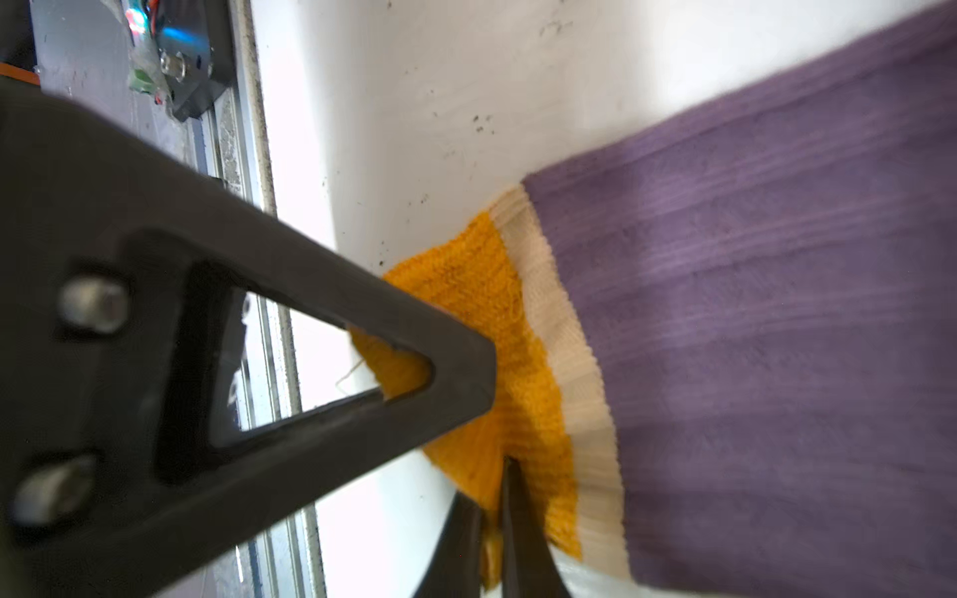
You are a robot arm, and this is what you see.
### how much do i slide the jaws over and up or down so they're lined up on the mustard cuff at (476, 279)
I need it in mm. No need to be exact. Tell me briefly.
That's 2 mm left and 49 mm up.

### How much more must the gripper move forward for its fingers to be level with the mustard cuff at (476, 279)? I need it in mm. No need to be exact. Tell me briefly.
21 mm along the approach axis.

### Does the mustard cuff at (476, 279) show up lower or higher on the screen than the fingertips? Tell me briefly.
In the photo, the mustard cuff at (476, 279) appears higher than the fingertips.

